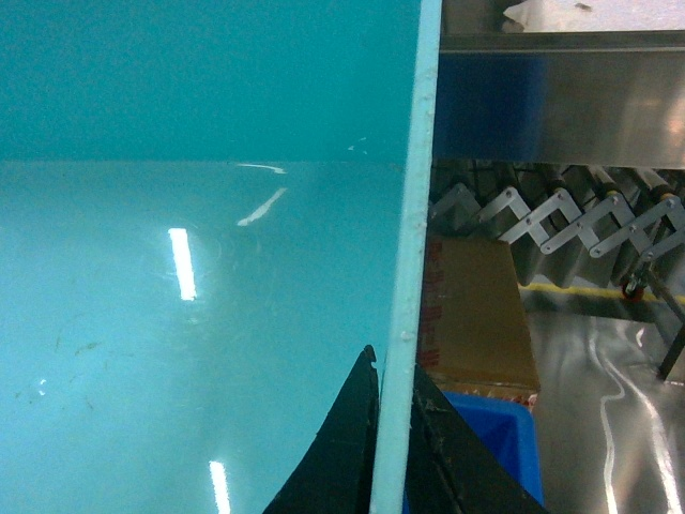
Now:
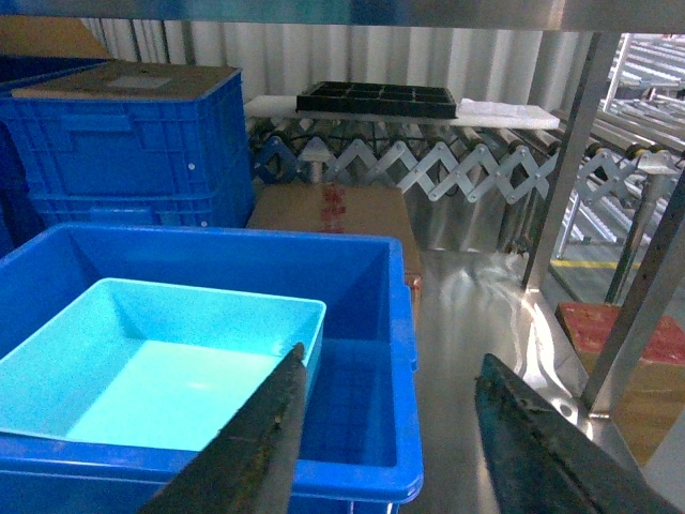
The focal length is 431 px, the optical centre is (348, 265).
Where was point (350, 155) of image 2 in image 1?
[449, 201]
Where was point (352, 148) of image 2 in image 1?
[453, 193]
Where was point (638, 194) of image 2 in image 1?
out of view
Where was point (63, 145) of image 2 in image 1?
hidden
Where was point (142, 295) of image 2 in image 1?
hidden
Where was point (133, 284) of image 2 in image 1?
hidden
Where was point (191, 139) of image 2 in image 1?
hidden
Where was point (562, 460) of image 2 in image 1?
on the gripper
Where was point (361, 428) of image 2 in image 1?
out of view
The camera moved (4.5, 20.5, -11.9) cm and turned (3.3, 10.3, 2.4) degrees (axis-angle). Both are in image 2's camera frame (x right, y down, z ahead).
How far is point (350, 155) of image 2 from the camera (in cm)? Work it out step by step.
Match in image 1: (449, 201)
Lens distortion: small
With the camera's turn undone = (449, 201) rotated by (-3.3, -10.3, -2.4) degrees = (367, 225)
Parallax in y = 225 - 155 = 70 px
Pixels from centre = 225 - 265 = -40 px
Depth = (focal length * move down - pixels from centre * move ahead) / parallax = (431 * 20.5 - (-40) * (-11.9)) / 70 = (8835.5 - 476) / 70 = 8359.5 / 70 = 119.4 cm
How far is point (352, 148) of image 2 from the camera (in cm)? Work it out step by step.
Match in image 1: (453, 193)
Lens distortion: small
With the camera's turn undone = (453, 193) rotated by (-3.3, -10.3, -2.4) degrees = (371, 217)
Parallax in y = 217 - 148 = 69 px
Pixels from centre = 217 - 265 = -48 px
Depth = (focal length * move down - pixels from centre * move ahead) / parallax = (431 * 20.5 - (-48) * (-11.9)) / 69 = (8835.5 - 571.2) / 69 = 8264.3 / 69 = 119.8 cm
